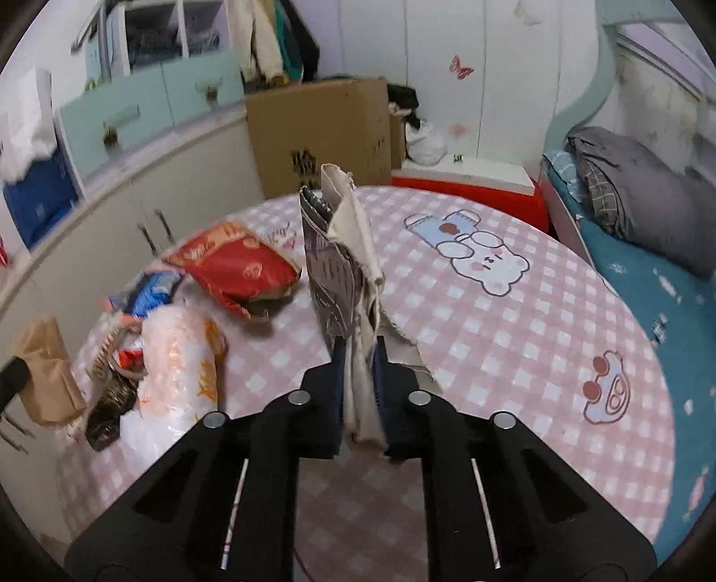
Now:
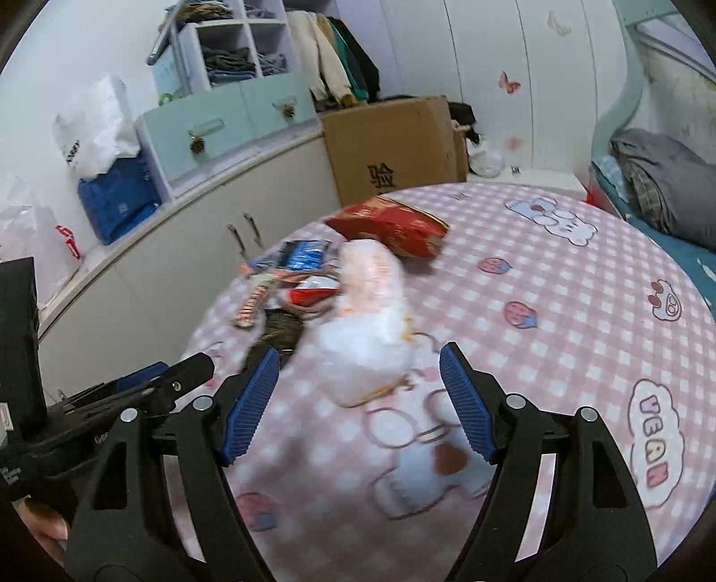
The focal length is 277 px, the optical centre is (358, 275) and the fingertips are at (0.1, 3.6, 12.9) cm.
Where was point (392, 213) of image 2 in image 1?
[226, 253]
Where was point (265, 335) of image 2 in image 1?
[100, 403]
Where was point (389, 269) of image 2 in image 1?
[181, 358]
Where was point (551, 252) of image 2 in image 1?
[448, 308]
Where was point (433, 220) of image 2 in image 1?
[281, 260]
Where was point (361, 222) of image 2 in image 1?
[188, 269]
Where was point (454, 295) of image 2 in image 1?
[285, 375]
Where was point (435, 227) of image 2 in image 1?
[278, 273]
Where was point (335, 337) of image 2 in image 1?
[132, 430]
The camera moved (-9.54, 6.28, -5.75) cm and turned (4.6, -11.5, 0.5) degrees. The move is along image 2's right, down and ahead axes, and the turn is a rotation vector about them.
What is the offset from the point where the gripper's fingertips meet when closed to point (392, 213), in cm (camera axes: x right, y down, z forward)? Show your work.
Match in image 1: (226, 253)
Lens distortion: too large to triangulate
Estimated depth ≈ 27.3 cm
Right of the camera ≈ 3.4 cm
Down from the camera ≈ -6.3 cm
From the fingertips = (right, down, depth) - fingertips = (3.4, -6.3, 27.3) - (0.1, 3.6, 12.9) = (3.3, -9.9, 14.4) cm
Between the fingers? no
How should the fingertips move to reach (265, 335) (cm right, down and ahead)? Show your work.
Match in image 1: (100, 403)
Lens distortion: too large to triangulate
Estimated depth ≈ 21.2 cm
Right of the camera ≈ -7.6 cm
Down from the camera ≈ 4.8 cm
From the fingertips = (right, down, depth) - fingertips = (-7.6, 4.8, 21.2) - (0.1, 3.6, 12.9) = (-7.7, 1.2, 8.3) cm
Between the fingers? no
